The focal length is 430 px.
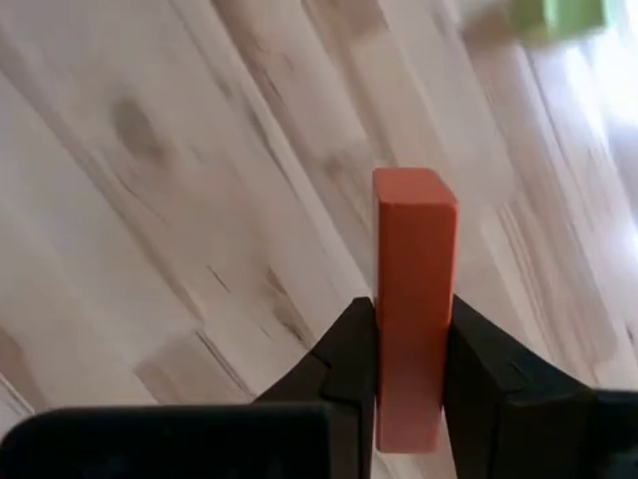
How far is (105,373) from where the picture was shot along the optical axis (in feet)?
0.76

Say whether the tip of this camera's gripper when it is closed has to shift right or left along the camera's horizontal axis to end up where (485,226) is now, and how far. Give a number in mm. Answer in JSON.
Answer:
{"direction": "right", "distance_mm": 94}

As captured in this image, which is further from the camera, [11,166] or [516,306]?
[516,306]

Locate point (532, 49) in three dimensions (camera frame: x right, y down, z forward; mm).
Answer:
(148, -132, 286)

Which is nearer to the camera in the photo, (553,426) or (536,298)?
(553,426)

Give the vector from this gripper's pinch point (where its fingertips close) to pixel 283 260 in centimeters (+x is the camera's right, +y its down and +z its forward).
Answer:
(-4.1, -0.7, 14.3)

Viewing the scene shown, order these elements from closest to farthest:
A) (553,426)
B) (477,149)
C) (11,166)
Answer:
(553,426) → (11,166) → (477,149)

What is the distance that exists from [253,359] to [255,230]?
7.4 cm

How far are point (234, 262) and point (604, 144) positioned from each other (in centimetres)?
28.9

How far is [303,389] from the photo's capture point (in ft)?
0.21

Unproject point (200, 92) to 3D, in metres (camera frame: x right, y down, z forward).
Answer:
(-0.061, -0.076, 0.230)

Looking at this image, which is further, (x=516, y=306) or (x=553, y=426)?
(x=516, y=306)

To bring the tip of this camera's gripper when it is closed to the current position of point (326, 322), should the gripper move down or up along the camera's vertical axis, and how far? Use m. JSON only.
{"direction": "down", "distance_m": 0.032}

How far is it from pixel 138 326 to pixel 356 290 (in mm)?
122

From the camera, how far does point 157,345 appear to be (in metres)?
0.24

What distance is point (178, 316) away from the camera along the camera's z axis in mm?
238

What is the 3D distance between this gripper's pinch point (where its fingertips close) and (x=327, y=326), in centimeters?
16.0

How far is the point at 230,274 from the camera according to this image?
0.799ft

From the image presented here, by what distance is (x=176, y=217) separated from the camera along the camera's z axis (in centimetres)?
23.3

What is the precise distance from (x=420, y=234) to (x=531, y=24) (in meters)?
0.26

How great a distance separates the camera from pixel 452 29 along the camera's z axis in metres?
0.27

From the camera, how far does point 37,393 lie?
22.3cm

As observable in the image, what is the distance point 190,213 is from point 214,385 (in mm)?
96

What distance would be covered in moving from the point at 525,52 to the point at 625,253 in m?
0.18

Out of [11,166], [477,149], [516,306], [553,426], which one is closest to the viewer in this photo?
[553,426]

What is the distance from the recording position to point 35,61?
0.21 metres

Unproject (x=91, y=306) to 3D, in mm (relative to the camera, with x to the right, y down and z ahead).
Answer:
(-112, 33, 226)
